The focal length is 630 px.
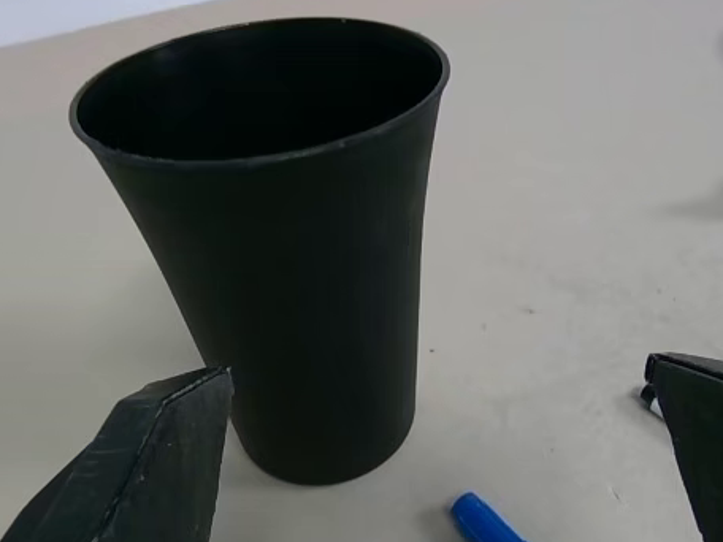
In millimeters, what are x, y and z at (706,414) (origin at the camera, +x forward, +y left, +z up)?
(86, -49, -20)

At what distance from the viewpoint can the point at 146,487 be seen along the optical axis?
67 mm

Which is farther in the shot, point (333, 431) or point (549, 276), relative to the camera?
point (549, 276)

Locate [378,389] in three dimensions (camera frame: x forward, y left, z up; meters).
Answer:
(0.168, -0.005, -0.032)

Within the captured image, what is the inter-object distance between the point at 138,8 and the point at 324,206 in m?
0.559

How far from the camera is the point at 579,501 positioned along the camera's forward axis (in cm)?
17.0

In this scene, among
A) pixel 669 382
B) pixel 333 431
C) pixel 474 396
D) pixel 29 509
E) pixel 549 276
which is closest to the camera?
pixel 29 509

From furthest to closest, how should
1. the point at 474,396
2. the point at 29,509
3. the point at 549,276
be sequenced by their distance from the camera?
the point at 549,276 → the point at 474,396 → the point at 29,509

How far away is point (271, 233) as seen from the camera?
0.123 meters

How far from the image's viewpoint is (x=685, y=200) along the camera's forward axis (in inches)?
11.07

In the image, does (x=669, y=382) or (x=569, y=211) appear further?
(x=569, y=211)

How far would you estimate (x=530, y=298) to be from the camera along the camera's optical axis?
23.9 cm

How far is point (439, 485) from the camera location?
0.179m

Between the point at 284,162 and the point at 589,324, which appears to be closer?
the point at 284,162

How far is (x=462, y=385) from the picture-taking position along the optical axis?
20.8cm

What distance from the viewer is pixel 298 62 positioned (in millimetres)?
172

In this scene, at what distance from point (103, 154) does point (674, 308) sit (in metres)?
0.201

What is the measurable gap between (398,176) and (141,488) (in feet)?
0.267

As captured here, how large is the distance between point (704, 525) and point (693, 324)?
153 millimetres

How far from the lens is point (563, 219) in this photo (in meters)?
0.277

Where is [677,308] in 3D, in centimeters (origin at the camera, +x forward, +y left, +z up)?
(22.8, -11.7, -1.4)

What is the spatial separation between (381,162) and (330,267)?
0.084 feet

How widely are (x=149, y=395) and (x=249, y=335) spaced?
0.207 ft
